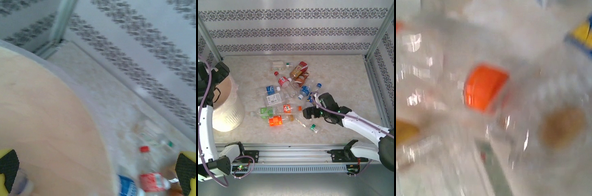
Estimate how far from the lens the orange-capped bottle at (486,87) is. Roughly is fine. Say it as you would aloud.
=> sixteen centimetres
Okay, the point at (525,39) versus the point at (570,39): which one's closer to the camera?
=> the point at (570,39)
Is the point at (447,26) less than 30 centimetres out from the lens? (Y/N)
=> Y
Which is the closer of the two, the point at (501,42) or the point at (413,50)?
=> the point at (413,50)
I'd like the distance from the camera to the point at (591,8). Roughly is fine. Say it as you would aloud.
=> nineteen centimetres
Looking at this photo, what's the depth of the point at (497,151)? Roughly is fine. Say it as you would aloud.
=> seventeen centimetres
